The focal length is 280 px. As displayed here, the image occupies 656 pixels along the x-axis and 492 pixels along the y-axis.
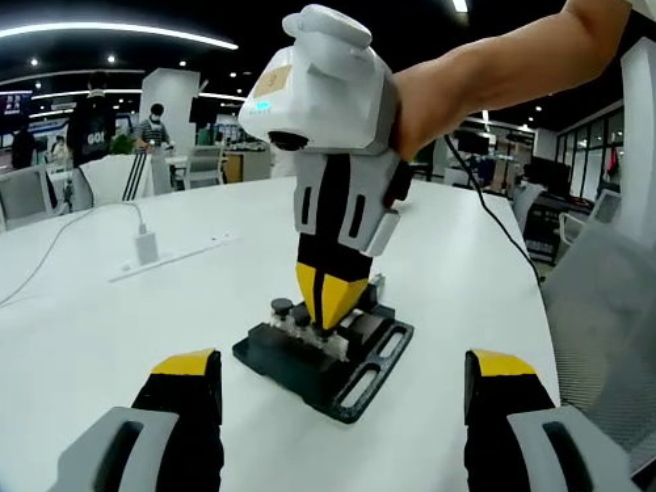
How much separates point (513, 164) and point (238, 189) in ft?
15.061

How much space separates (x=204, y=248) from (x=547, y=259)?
3092mm

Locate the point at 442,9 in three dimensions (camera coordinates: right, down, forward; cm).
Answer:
(129.9, -271.4, 211.4)

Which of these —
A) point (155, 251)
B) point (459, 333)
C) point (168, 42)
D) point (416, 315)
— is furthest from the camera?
point (168, 42)

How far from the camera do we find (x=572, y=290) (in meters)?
0.289

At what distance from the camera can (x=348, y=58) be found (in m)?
0.102

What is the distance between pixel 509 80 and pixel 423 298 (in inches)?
12.72

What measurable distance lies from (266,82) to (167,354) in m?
0.263

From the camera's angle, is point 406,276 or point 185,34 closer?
point 406,276

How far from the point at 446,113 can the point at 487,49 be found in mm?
60

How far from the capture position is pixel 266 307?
0.347 meters

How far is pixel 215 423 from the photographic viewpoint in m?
0.073

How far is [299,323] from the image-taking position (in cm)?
21.8

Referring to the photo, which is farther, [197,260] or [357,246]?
[197,260]

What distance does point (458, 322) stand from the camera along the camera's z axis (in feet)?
1.086

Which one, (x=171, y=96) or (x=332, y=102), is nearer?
(x=332, y=102)

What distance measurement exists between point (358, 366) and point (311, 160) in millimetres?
185

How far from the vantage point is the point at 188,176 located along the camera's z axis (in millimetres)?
2699

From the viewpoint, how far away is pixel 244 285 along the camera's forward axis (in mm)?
395

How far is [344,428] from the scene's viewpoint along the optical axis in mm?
184

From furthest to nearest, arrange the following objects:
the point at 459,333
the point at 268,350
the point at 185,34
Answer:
the point at 185,34
the point at 459,333
the point at 268,350

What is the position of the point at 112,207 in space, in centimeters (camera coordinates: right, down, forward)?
(-79.0, -13.0, 78.1)

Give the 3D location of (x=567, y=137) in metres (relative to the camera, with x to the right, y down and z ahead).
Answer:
(5.377, -2.410, 4.126)
